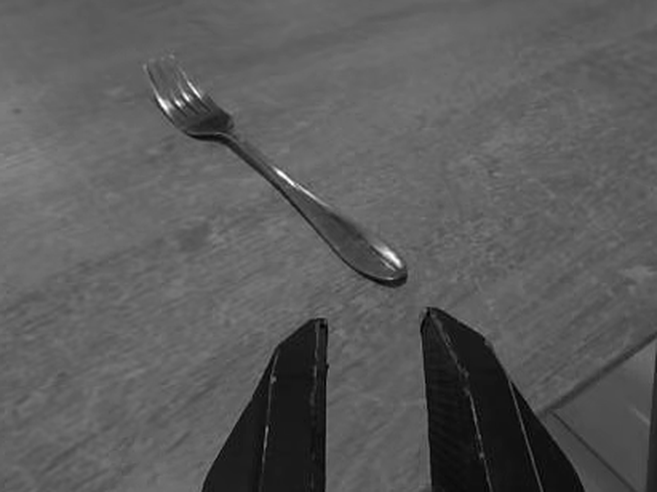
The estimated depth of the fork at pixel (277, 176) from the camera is 25 cm.
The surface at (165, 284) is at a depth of 21 cm.
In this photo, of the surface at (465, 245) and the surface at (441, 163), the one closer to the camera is the surface at (465, 245).
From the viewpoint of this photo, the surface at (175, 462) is 16 cm away.
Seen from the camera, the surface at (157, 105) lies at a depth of 29 cm.
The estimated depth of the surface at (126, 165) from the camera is 26 cm.
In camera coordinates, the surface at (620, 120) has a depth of 27 cm.
